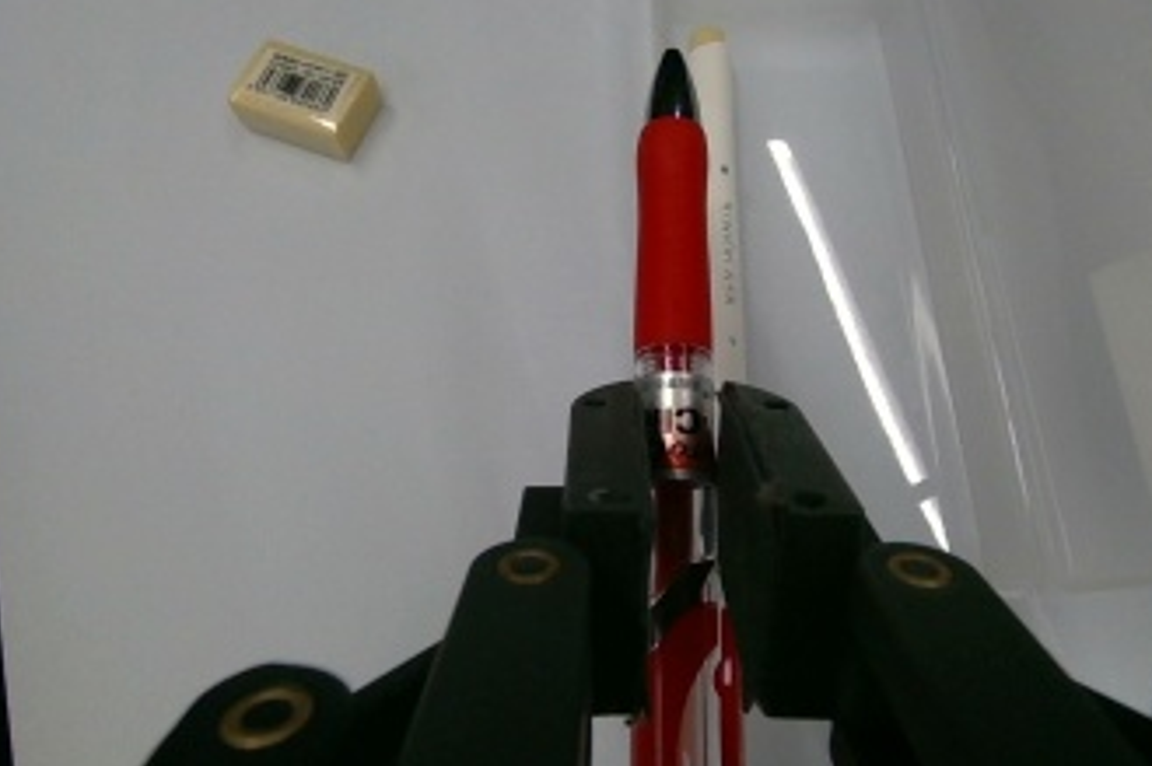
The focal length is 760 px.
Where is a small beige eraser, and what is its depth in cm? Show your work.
Position in the image: (306, 99)
Endpoints: (240, 77), (370, 120)
Size in the image = sqrt((370 - 240)**2 + (120 - 77)**2) = 137 px
Physical size ~ 3.5 cm
Distance from the camera = focal length * physical size / size in the image = 760 * 3.5 / 137 = 19.4 cm
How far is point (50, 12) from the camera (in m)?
0.23
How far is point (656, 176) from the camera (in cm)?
9.8
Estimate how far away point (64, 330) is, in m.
0.19
